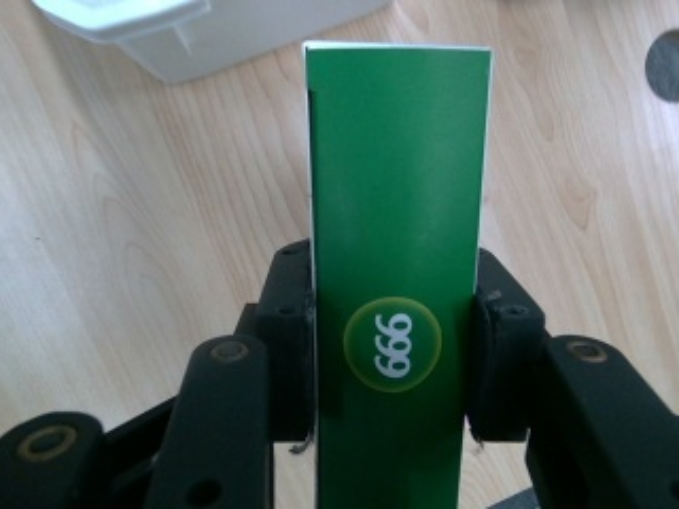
In camera coordinates, the green box at x=397, y=266 has a depth of 8.2 cm.
The distance separating the green box at x=397, y=266 and the surface at x=376, y=278 is roughly 0.4 cm.
When the surface at x=376, y=278 and the surface at x=510, y=24 are compared by camera distance, the farther is the surface at x=510, y=24.
Of the surface at x=24, y=45 and the surface at x=389, y=200, the more remote from the camera is the surface at x=24, y=45.
From where the picture was taken, the surface at x=431, y=408 is about 8.7 cm away.
The surface at x=353, y=32 lies at roughly 28.5 cm from the camera.
The surface at x=510, y=24 and the surface at x=389, y=200 sit about 27.7 cm from each other.
The scene depth at the surface at x=5, y=353 is 28.3 cm.
